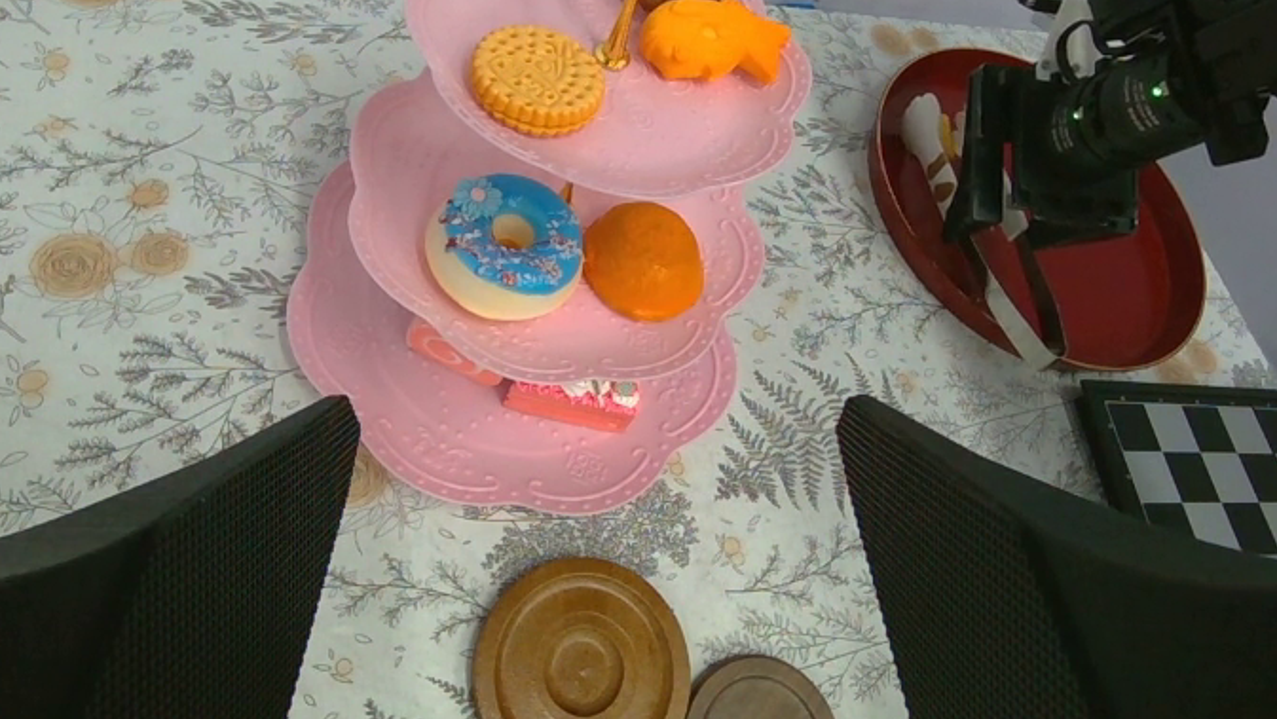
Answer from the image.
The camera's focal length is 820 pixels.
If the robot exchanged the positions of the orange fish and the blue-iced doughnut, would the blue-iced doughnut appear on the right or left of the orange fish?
right
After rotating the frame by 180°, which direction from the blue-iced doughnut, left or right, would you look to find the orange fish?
left
